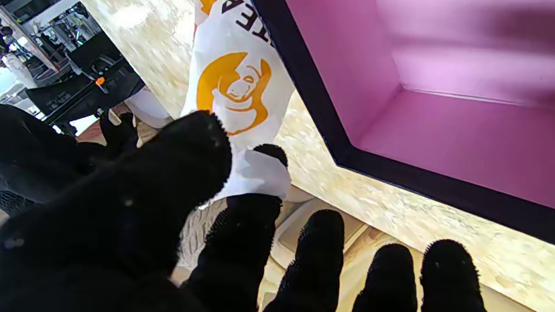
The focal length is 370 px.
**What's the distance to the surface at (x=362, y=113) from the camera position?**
Somewhere near 23.3 centimeters.

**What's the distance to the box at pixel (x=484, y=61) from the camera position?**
Somewhere near 19.8 centimeters.

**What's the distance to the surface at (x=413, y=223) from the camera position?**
Somewhere near 38.1 centimeters.

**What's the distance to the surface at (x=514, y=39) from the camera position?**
Somewhere near 17.8 centimeters.

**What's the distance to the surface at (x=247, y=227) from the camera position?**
Somewhere near 11.9 centimeters.

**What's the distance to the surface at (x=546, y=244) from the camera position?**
Somewhere near 26.6 centimeters.

